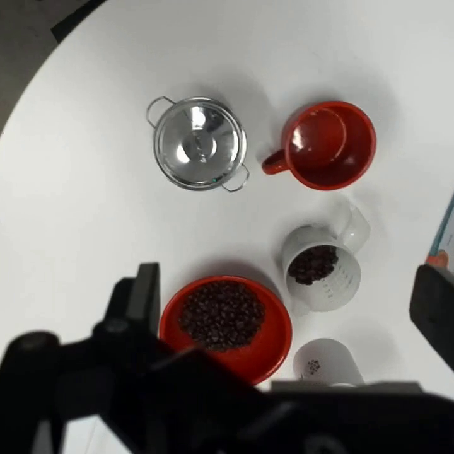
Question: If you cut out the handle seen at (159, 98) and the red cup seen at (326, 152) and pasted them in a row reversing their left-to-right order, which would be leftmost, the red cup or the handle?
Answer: The red cup

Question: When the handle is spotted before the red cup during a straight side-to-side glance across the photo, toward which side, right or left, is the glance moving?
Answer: Right

